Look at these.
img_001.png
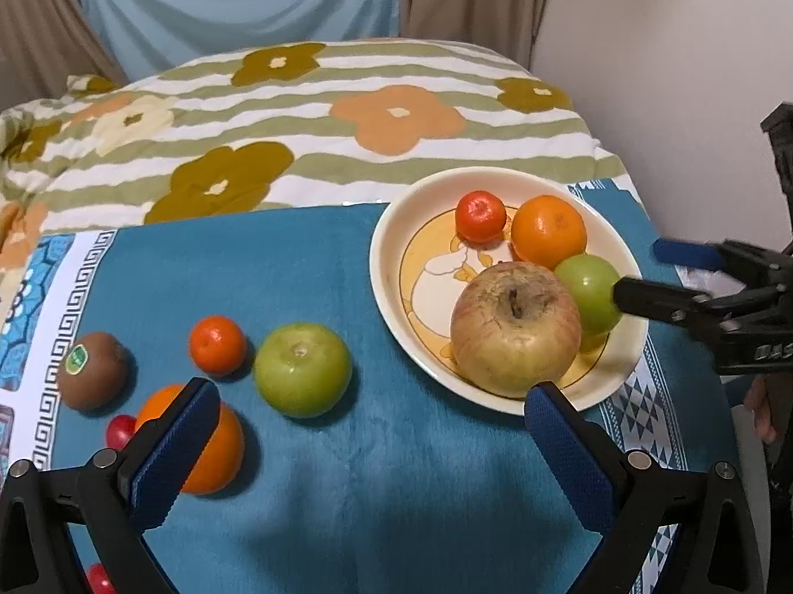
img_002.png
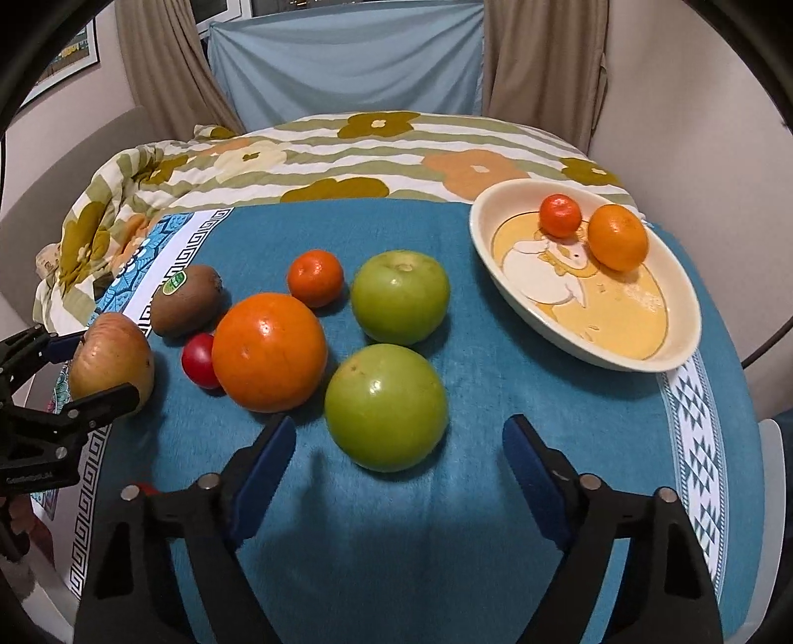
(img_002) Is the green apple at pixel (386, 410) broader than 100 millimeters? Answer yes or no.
no
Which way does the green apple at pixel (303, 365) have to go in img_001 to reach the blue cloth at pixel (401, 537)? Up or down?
down
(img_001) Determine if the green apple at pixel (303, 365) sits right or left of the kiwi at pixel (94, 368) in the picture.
right
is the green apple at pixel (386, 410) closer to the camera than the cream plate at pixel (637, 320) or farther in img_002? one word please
closer
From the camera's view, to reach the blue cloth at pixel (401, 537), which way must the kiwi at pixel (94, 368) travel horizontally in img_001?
right
